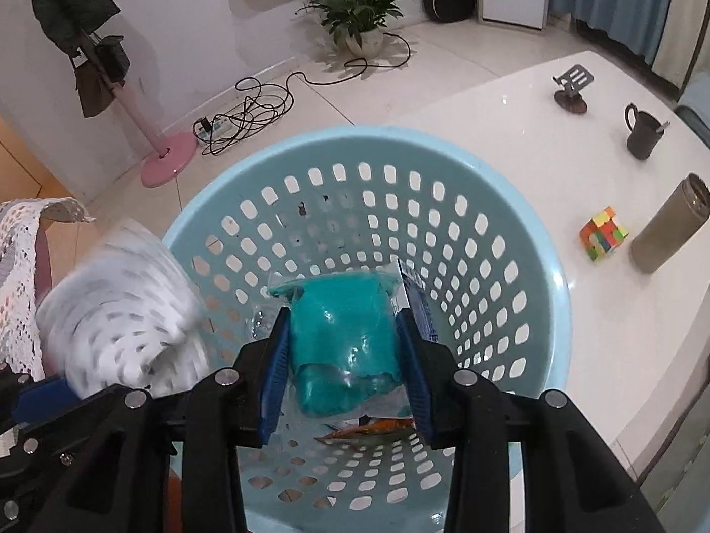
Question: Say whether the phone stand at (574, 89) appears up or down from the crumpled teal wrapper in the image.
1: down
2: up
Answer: 2

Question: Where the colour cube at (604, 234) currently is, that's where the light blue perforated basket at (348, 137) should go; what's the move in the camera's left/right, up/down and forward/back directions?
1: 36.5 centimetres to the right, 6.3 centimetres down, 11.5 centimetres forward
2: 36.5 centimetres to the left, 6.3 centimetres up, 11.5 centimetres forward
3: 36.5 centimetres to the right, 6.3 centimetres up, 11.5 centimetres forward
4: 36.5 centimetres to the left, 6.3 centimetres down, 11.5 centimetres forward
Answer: 1

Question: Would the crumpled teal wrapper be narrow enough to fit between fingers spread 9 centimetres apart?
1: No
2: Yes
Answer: 2

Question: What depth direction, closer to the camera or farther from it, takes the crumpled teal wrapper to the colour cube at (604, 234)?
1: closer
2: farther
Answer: 2

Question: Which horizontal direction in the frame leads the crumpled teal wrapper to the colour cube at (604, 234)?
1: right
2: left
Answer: 1

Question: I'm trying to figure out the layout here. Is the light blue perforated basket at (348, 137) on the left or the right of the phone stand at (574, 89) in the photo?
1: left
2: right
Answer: 1

